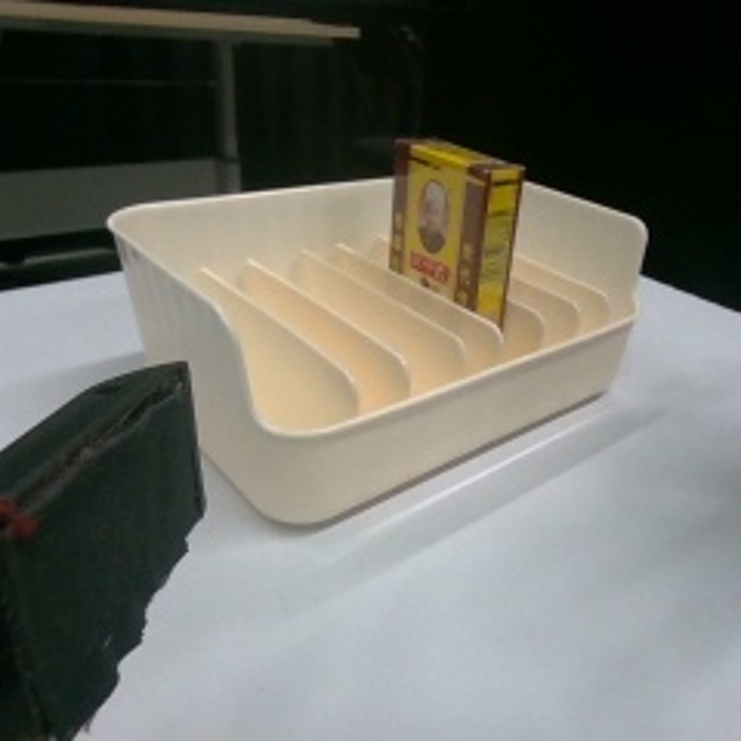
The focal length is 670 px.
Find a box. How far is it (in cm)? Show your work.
Location: (455, 186)
Opposite edges: (441, 293), (461, 149)
Apparent span = √((461 − 441)² + (293 − 149)²) = 145 px
Physical span ≈ 6.4 cm
Distance = focal length × physical span / apparent span = 670 × 6.4 / 145 = 29.6 cm
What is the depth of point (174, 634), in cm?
21.1
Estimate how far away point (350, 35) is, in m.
1.398
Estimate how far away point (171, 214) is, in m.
0.297
